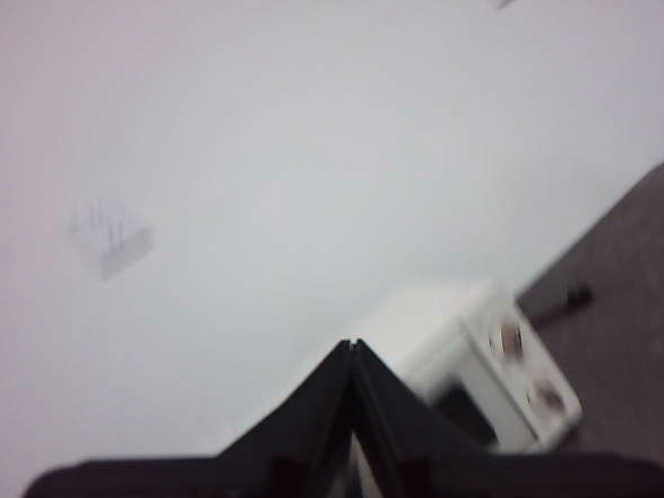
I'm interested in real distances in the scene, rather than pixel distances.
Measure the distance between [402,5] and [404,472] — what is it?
98.2 centimetres

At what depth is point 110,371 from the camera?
0.759 m

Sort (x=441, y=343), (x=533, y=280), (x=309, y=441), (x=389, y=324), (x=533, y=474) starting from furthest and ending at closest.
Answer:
(x=533, y=280)
(x=389, y=324)
(x=441, y=343)
(x=309, y=441)
(x=533, y=474)

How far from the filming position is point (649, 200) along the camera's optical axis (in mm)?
939

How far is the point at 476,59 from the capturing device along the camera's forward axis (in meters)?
0.956

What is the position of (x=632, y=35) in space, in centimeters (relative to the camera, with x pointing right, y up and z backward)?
(63.7, 45.2, -107.3)

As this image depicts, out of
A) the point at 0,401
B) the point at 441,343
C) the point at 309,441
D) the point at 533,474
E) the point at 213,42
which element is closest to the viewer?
the point at 533,474

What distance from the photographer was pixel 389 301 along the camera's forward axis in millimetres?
668

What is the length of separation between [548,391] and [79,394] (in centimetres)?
62.5

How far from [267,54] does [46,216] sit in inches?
16.47

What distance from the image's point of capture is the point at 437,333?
49.5 centimetres

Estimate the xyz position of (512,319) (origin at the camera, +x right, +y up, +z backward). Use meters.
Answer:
(0.184, -0.072, -0.517)

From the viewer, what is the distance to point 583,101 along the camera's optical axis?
1020mm

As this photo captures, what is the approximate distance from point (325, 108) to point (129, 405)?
558 millimetres

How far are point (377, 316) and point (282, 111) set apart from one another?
39.8cm

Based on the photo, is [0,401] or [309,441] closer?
[309,441]

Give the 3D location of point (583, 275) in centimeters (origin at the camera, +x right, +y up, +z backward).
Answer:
(42.2, -4.5, -85.0)

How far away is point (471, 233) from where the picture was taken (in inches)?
36.70

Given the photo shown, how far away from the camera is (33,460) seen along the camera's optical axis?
725 mm

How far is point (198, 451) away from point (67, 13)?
68.4 cm

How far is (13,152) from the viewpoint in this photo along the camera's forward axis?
2.468 ft

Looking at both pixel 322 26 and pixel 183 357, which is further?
pixel 322 26

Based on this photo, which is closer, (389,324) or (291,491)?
(291,491)
